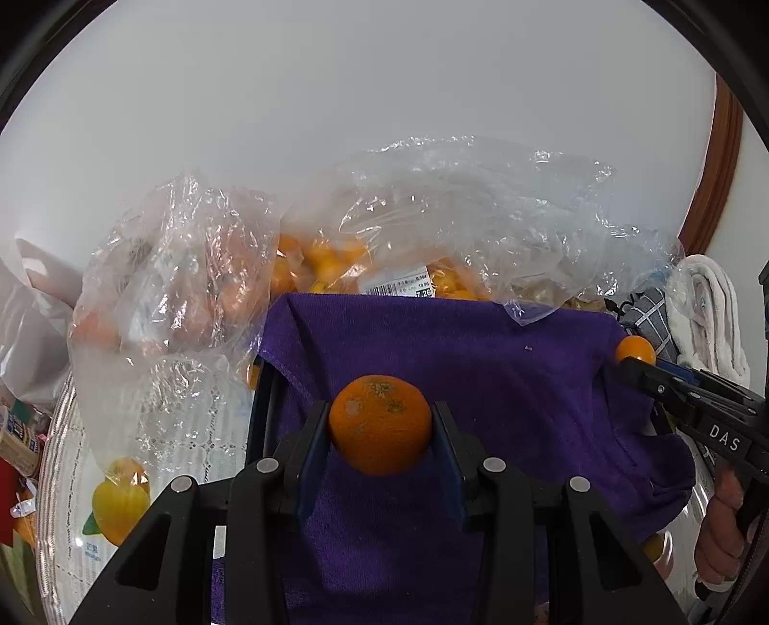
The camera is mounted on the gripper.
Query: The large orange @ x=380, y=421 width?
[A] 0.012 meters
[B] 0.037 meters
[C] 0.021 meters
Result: [B]
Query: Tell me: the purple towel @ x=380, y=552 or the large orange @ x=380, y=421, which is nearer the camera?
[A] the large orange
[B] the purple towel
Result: [A]
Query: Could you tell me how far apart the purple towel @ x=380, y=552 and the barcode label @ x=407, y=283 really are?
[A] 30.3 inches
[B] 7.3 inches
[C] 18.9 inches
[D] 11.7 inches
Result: [B]
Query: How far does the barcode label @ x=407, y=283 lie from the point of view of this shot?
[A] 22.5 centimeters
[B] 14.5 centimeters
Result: [A]
